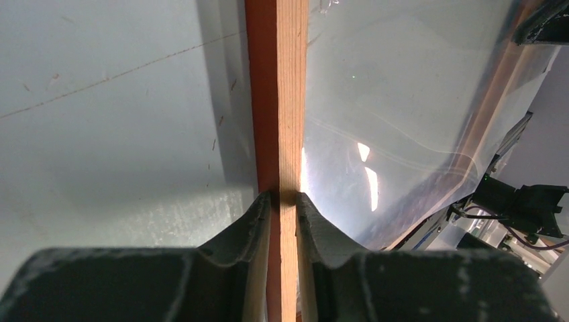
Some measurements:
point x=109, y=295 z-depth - 3 cm
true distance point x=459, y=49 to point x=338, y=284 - 28 cm
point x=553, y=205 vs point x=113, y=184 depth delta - 38 cm
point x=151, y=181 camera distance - 11 cm
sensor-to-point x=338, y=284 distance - 5 cm
